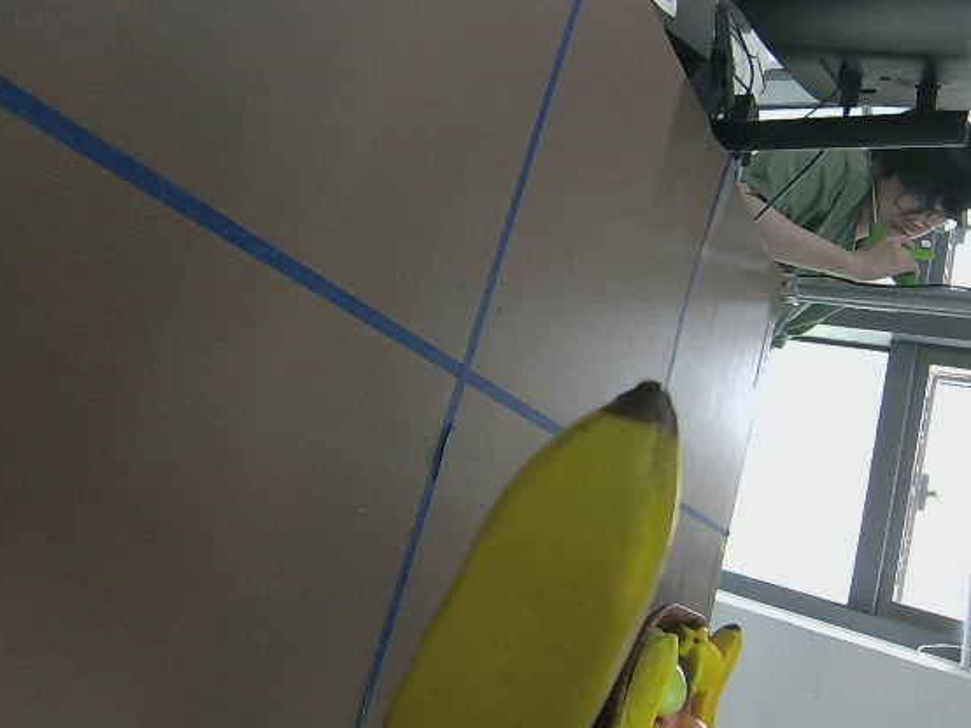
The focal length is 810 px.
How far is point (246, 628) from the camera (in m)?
0.43
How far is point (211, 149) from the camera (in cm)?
37.4
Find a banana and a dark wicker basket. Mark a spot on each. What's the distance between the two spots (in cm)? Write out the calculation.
Banana: pixel (524, 648), depth ≈ 14.3 cm
Dark wicker basket: pixel (665, 618), depth ≈ 86.1 cm
Difference across the image ≈ 36.5 cm
Depth difference = 86.1 − 14.3 = 71.8 cm
Straight-line distance = √(difference across the image² + depth difference²) = √(36.5² + 71.8²) = 80.5 cm
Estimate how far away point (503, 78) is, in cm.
56.3
